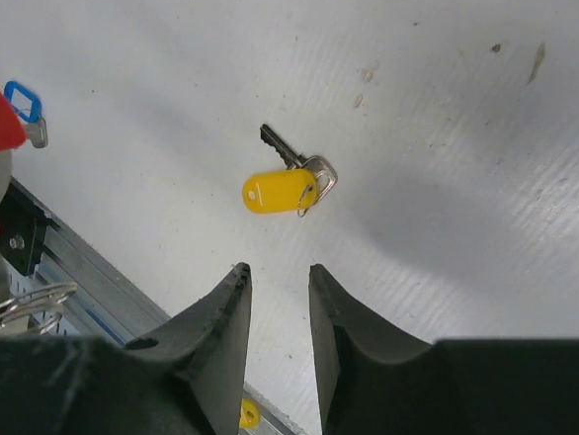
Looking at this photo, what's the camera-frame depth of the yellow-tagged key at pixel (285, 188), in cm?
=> 20.8cm
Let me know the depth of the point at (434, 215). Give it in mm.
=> 182mm
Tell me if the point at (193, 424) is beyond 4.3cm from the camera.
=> Yes
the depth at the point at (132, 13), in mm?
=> 242mm
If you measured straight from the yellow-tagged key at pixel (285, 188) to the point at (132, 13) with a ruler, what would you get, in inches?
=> 6.0in
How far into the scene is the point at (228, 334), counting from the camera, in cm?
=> 8.7cm
